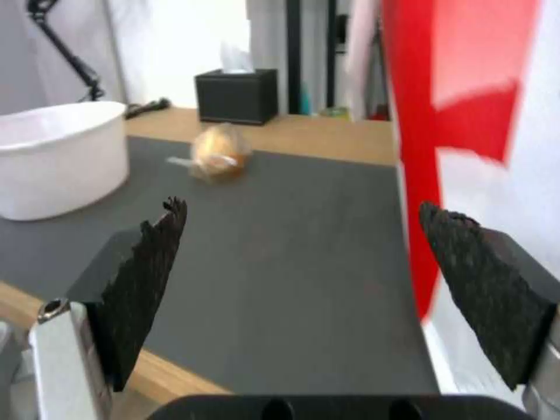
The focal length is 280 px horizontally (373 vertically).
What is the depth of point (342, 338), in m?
0.26
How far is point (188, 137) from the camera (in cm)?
71.1
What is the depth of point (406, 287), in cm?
29.6
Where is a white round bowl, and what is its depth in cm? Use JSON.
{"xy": [58, 155], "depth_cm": 39.1}
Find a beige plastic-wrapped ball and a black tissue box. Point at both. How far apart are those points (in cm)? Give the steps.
Beige plastic-wrapped ball: at (218, 155), depth ≈ 48.3 cm
Black tissue box: at (235, 97), depth ≈ 74.9 cm
Offset in the image plane ≈ 15.6 cm
Depth offset = 74.9 - 48.3 = 26.6 cm
Distance = sqrt(offset in the image plane^2 + depth offset^2) = sqrt(15.6^2 + 26.6^2) = 30.8 cm
